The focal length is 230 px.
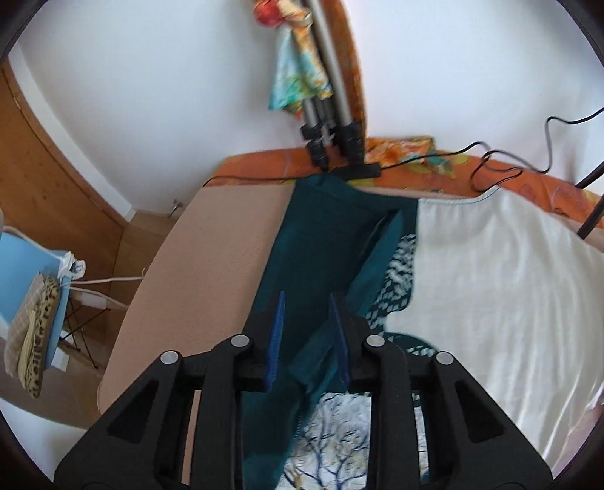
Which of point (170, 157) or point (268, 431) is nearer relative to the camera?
point (268, 431)

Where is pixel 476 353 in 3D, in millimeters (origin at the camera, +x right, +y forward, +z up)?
(144, 136, -96)

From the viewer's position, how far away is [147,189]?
0.874m

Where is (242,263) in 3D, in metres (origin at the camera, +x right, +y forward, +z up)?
(-0.075, 0.279, -0.031)

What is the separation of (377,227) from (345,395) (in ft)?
0.547

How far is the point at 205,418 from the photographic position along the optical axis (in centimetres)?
4.3

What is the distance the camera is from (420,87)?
0.215m

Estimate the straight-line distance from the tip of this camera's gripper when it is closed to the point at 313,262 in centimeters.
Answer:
10.9

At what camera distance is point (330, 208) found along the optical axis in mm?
271

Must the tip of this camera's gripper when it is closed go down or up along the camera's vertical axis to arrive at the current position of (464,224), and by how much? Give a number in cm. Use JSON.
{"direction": "up", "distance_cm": 5.1}

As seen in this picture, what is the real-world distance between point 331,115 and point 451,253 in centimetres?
20.3

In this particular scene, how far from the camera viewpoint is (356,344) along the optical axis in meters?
0.079

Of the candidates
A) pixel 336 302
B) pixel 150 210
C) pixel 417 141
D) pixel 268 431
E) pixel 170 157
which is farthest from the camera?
pixel 150 210

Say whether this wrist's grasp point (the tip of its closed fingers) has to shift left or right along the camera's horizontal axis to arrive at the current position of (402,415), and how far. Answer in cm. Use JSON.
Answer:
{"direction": "right", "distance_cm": 2.6}

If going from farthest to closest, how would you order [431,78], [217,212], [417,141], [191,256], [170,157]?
[170,157]
[217,212]
[191,256]
[417,141]
[431,78]

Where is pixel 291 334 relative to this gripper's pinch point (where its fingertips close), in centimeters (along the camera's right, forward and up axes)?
(-1.1, 7.1, -5.2)

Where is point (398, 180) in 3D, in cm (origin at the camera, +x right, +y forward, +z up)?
(11.8, 26.6, 7.1)

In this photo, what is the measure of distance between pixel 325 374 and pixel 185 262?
0.854ft

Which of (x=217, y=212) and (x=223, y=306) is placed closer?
(x=223, y=306)

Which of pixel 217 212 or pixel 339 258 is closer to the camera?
pixel 339 258

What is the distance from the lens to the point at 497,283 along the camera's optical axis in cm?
15.8

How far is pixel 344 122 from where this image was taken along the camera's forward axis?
9.76 inches

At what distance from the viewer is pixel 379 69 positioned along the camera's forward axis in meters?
0.219

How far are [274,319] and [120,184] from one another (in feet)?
4.607

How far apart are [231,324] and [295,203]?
0.165 metres

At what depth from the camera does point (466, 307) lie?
0.528ft

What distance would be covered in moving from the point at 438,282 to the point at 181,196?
2.877 feet
